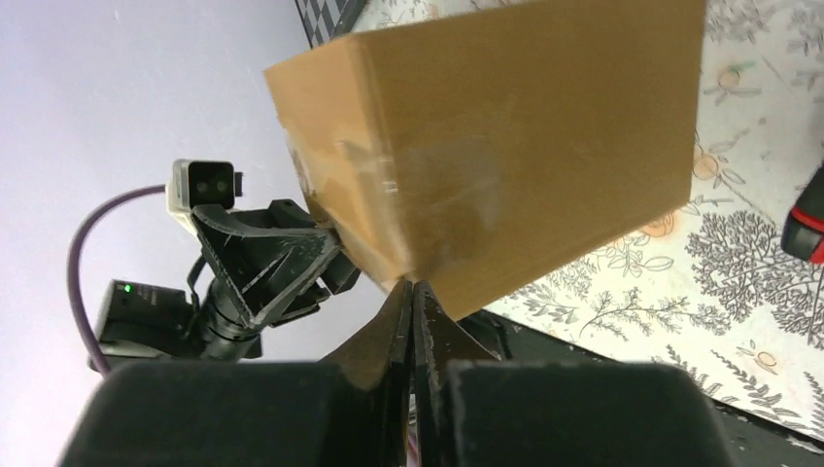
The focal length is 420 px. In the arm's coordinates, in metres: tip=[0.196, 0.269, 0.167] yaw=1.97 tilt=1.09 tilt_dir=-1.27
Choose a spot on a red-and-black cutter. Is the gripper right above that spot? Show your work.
Red-and-black cutter: at (802, 237)
Where the gripper would land: (547, 233)
Error right in the image ~ 0.054 m
Error up in the image ~ 0.014 m
Image right, in the arm's axes = (cos(yaw), sin(yaw)) = (cos(1.97), sin(1.97)) = (-0.389, 0.921)
Image up, in the arm's axes = (-sin(yaw), cos(yaw)) = (-0.921, -0.389)
Move = error right * image right + error up * image up = 0.054 * (-0.389, 0.921) + 0.014 * (-0.921, -0.389) = (-0.034, 0.044) m
Goal = tip + move = (0.196, 0.269) + (-0.034, 0.044) = (0.162, 0.313) m
Distance to move = sqrt((-0.034)**2 + 0.044**2) = 0.056 m
Lined up (within 0.02 m)? 0.056 >= 0.02, so no
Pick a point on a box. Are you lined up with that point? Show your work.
Box: at (490, 126)
Where the gripper would land: (547, 233)
Error right in the image ~ -0.022 m
Error up in the image ~ 0.042 m
Image right, in the arm's axes = (cos(yaw), sin(yaw)) = (cos(1.97), sin(1.97)) = (-0.389, 0.921)
Image up, in the arm's axes = (-sin(yaw), cos(yaw)) = (-0.921, -0.389)
Move = error right * image right + error up * image up = -0.022 * (-0.389, 0.921) + 0.042 * (-0.921, -0.389) = (-0.030, -0.037) m
Goal = tip + move = (0.196, 0.269) + (-0.030, -0.037) = (0.166, 0.232) m
Distance to move = sqrt((-0.030)**2 + (-0.037)**2) = 0.048 m
Lined up (within 0.02 m)? 0.048 >= 0.02, so no
